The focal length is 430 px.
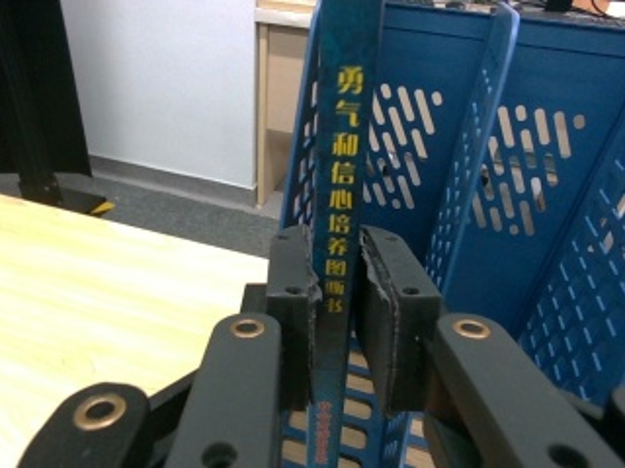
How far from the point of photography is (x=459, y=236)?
196 mm

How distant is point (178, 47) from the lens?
1.410 meters

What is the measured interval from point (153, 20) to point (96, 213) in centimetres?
71.3

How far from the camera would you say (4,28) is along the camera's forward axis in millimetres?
1189

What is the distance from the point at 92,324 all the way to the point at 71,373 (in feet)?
0.169

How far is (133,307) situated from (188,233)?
1.154 meters

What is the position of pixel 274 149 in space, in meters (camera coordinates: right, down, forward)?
(-0.149, -0.329, 1.640)

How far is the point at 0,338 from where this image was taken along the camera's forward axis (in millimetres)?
346

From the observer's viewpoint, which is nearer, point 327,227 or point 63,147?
point 327,227

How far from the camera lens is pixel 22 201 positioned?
515mm

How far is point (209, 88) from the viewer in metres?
1.463

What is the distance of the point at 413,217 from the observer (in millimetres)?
313

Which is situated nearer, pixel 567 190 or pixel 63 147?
pixel 567 190

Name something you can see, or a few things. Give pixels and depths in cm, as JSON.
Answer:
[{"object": "thin teal book", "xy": [348, 127], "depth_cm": 7.4}, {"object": "blue file rack", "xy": [555, 176], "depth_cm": 27.2}]

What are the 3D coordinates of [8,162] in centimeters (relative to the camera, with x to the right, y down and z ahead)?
(-107.8, -25.3, 145.2)

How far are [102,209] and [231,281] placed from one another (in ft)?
4.437

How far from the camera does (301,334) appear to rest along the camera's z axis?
0.077m

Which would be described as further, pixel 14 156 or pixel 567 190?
pixel 14 156
